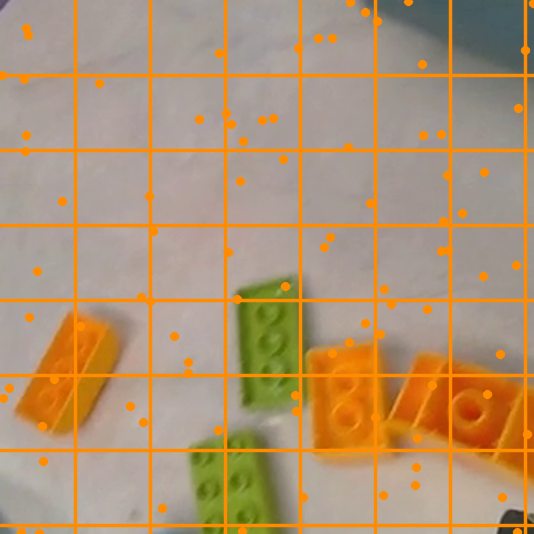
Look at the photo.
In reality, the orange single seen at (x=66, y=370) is 4 cm wide.
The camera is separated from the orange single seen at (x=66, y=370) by 40 cm.
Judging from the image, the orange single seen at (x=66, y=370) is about 6 cm long.
